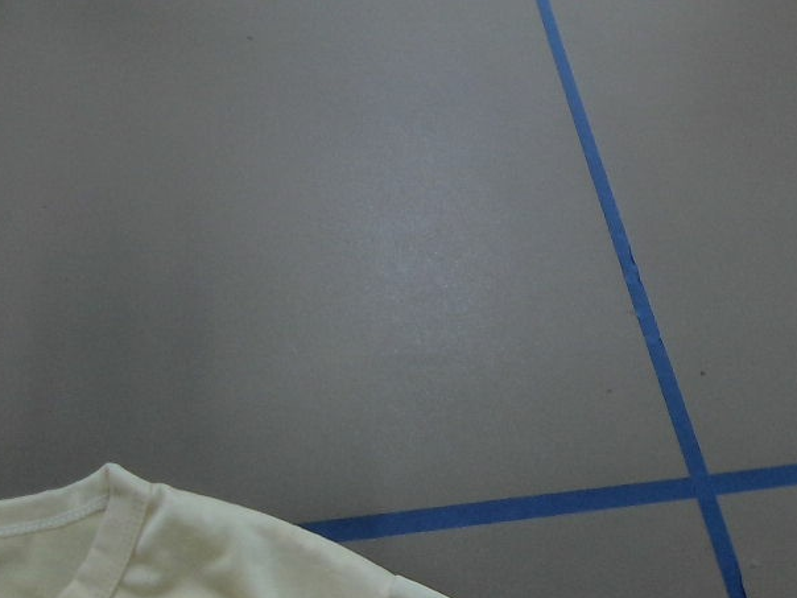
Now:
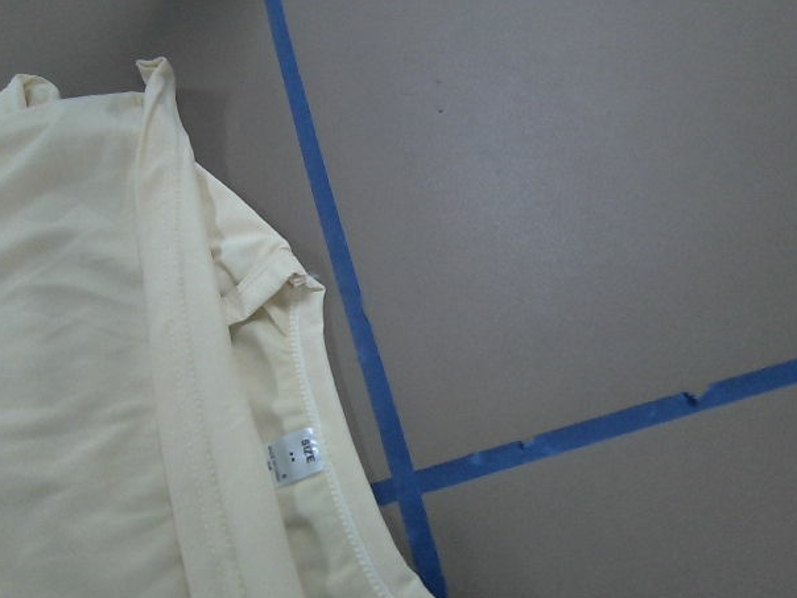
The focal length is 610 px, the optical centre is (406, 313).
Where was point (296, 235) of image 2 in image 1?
out of view
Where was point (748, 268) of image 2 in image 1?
[247, 428]
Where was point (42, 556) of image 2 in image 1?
out of view
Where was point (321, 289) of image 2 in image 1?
out of view
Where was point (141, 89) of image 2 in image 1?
out of view
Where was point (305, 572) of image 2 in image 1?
out of view
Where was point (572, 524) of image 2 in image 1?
out of view
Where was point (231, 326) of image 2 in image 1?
out of view
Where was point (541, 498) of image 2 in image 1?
out of view
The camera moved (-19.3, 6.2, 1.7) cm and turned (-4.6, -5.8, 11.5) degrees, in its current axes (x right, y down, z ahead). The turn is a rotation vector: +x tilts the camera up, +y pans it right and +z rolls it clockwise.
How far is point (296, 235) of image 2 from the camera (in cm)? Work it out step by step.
Match in image 1: out of view, so can't triangulate
Depth ≈ 30.8 cm
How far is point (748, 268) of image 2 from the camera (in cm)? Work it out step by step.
Match in image 1: (247, 428)
Lens distortion: small
Corrected for the turn = (247, 428) rotated by (4.6, 5.8, -11.5) degrees = (333, 399)
Shift in x = 333 − 748 = -415 px
Pixels from centre = 333 − 406 = -73 px
Depth = (focal length × move right − pixels from centre × move ahead) ÷ shift = (610 × (-19.3) − (-73) × 1.7) ÷ (-415) = (-11773 − (-124.1)) ÷ (-415) = -11648.9 ÷ (-415) = 28.1 cm
